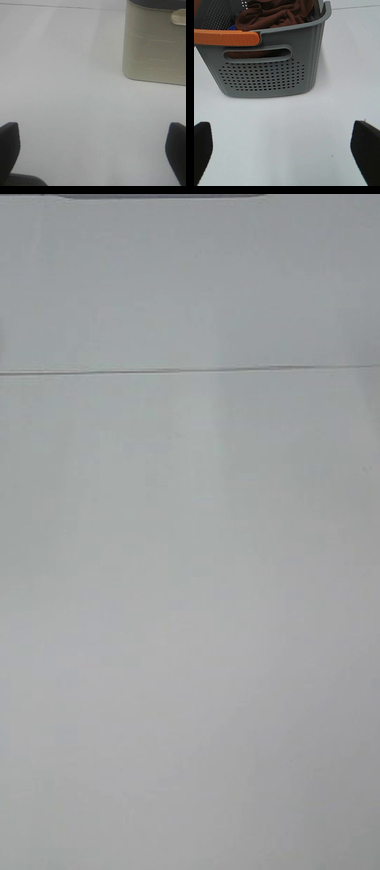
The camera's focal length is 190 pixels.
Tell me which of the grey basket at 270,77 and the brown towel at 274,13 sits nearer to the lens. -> The grey basket.
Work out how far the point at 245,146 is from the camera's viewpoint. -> 38.2 cm.
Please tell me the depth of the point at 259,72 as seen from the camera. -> 37.3 cm.
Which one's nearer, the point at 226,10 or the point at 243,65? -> The point at 243,65.
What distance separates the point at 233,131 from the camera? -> 40.2 cm.
